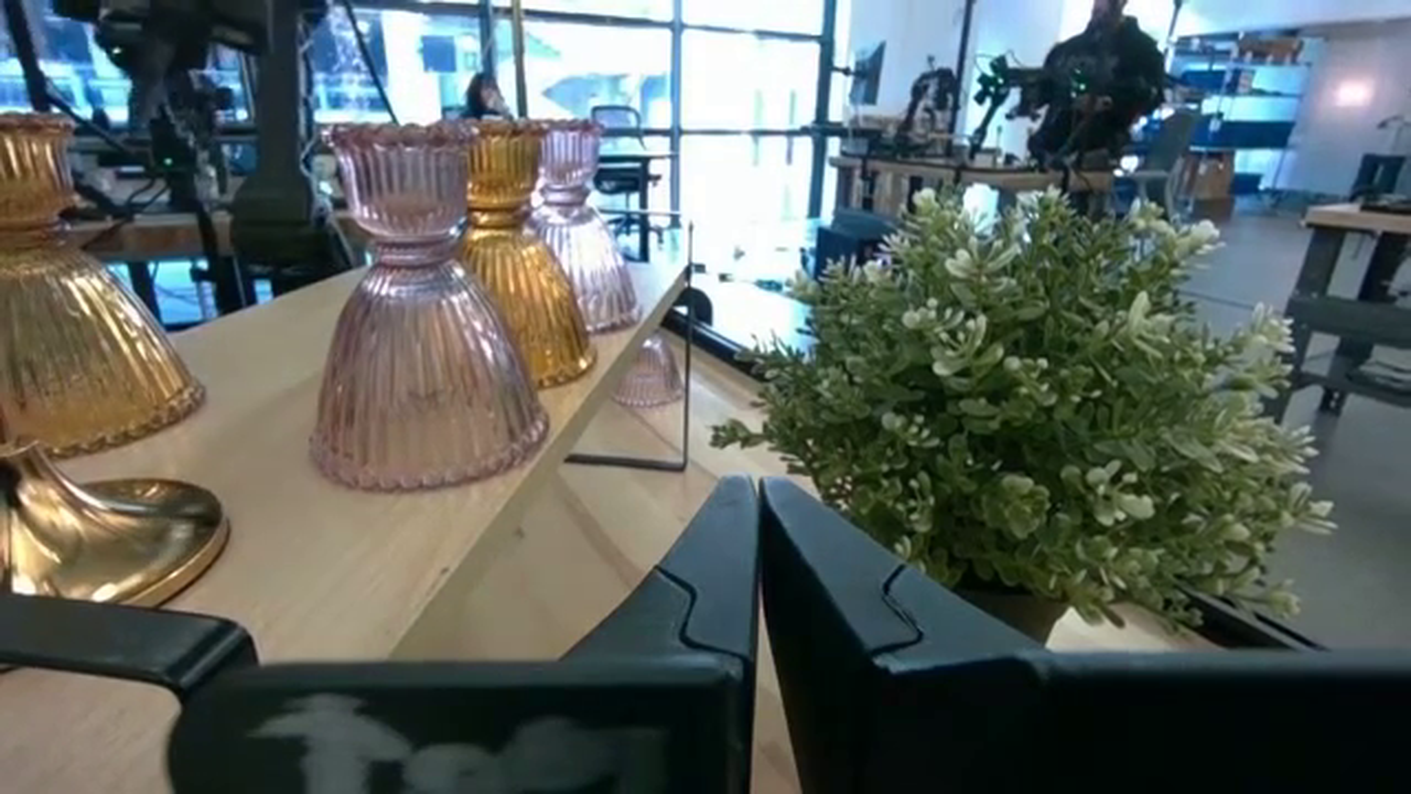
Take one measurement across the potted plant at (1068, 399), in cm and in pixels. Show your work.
Real size ~ 15.7 cm
Endpoints: (853, 267), (1283, 531)
Size in the image = sqrt((1283 - 853)**2 + (531 - 267)**2) = 505 px
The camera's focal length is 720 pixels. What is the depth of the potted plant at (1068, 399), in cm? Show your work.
Distance = focal length * real size / size in the image = 720 * 15.7 / 505 = 22.4 cm
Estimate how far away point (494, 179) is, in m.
0.254
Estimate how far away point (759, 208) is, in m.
4.440
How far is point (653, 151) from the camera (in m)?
4.359
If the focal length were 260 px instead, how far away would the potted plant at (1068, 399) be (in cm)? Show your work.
Distance = focal length * real size / size in the image = 260 * 15.7 / 505 = 8.1 cm
